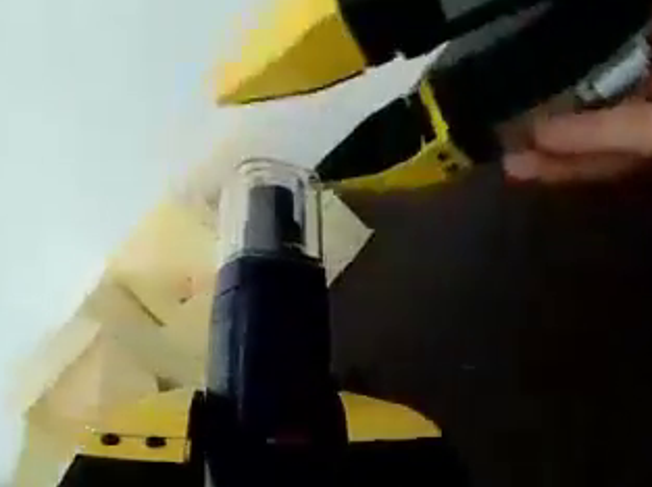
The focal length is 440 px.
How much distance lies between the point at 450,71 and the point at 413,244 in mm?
203

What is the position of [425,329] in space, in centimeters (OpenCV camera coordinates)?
(5.9, 5.1, 25.2)

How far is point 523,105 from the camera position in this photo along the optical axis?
0.126m

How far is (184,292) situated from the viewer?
0.447 meters

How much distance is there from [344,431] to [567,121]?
114mm

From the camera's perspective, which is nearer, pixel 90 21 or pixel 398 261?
pixel 398 261

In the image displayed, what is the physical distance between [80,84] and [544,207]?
20.27 inches

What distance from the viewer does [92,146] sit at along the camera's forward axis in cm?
47.7

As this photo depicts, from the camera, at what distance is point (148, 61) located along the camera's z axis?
0.484m

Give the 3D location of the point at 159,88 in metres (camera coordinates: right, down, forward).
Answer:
(-0.204, -0.192, 0.495)

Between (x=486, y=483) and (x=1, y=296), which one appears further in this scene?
(x=1, y=296)

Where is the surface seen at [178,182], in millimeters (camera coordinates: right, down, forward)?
(-183, -76, 523)

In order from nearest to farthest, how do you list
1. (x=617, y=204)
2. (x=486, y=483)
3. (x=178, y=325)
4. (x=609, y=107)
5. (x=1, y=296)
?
(x=609, y=107) → (x=486, y=483) → (x=617, y=204) → (x=178, y=325) → (x=1, y=296)

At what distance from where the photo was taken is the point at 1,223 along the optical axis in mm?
447

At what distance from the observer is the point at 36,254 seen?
471mm

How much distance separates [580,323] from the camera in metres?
0.170

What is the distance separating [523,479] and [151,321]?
1.289 ft

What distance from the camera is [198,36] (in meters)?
0.501

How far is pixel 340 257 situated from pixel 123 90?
34.1cm

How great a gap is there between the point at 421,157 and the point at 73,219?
48.4 cm

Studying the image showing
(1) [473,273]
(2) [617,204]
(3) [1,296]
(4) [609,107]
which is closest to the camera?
(4) [609,107]

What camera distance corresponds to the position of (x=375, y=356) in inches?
10.57

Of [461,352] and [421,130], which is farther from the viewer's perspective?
[461,352]
